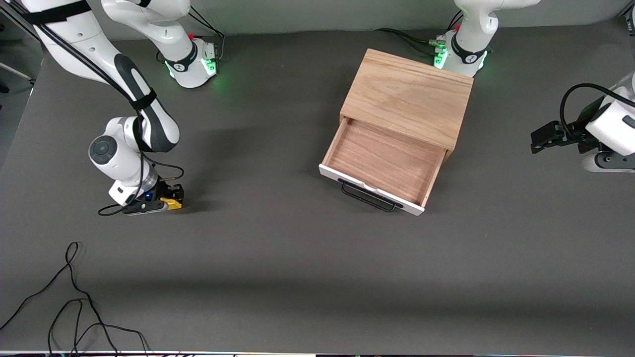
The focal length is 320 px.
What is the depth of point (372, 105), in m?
0.961
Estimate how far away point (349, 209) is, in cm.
107.2
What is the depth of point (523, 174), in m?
1.085
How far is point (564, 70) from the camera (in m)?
1.224
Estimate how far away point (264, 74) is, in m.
1.267
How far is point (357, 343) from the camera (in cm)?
93.2
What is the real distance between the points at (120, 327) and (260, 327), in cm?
42.4
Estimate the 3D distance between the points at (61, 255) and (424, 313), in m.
1.167
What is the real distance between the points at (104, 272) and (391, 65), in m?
1.114
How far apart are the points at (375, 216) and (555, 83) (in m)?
0.860
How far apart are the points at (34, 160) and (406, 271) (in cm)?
137.2
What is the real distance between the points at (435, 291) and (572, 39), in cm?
113.3
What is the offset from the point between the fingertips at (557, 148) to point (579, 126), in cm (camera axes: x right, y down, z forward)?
-4.4, -2.8, -10.9
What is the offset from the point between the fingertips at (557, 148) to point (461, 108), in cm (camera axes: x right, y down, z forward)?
-5.7, -14.5, 30.2
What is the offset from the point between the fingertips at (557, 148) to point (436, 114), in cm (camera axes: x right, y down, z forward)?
-13.0, -12.7, 29.9
